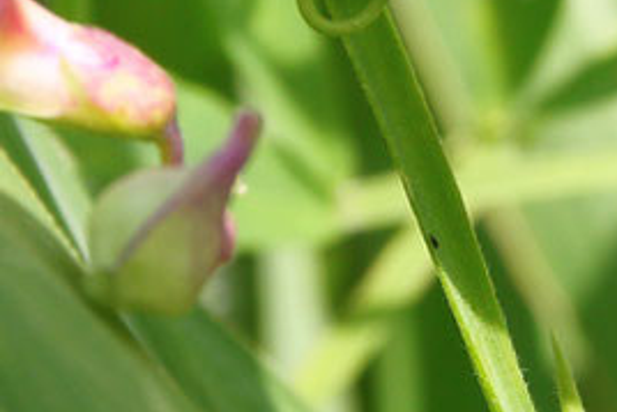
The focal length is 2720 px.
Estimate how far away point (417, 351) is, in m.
0.340
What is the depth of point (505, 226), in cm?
33.0
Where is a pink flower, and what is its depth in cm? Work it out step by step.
Position in the image: (166, 229)
Opposite edges: (104, 302), (259, 116)
Apparent size = sqrt((259 - 104)^2 + (302 - 116)^2) = 242 px
Actual size: about 1.4 cm
Distance = focal length * actual size / apparent size = 2720 * 1.4 / 242 = 15.7 cm
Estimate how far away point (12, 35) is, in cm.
17.0
